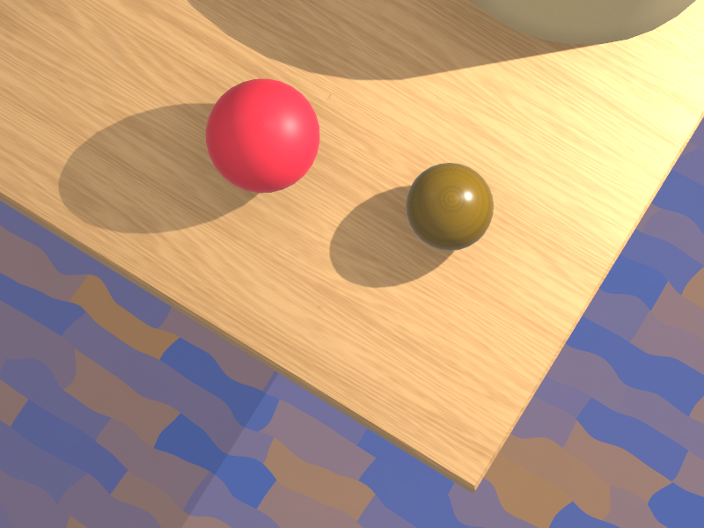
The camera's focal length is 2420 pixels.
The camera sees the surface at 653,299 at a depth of 2.23m.
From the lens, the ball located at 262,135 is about 1.37m away.
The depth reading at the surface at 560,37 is 1.44m.
